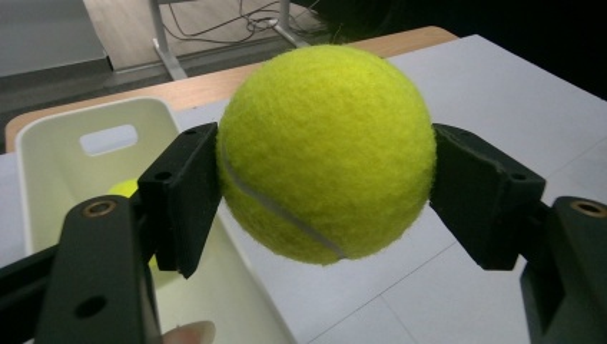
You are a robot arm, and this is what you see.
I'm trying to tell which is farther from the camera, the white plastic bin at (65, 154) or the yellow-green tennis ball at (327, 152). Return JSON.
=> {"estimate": "white plastic bin"}
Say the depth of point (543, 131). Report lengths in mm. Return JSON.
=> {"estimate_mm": 439}
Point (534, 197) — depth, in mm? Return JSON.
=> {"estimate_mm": 73}
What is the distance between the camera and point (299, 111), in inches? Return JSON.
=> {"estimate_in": 2.6}
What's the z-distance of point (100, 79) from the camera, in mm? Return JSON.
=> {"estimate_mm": 1558}
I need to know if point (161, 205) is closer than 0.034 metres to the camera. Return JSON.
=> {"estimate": false}
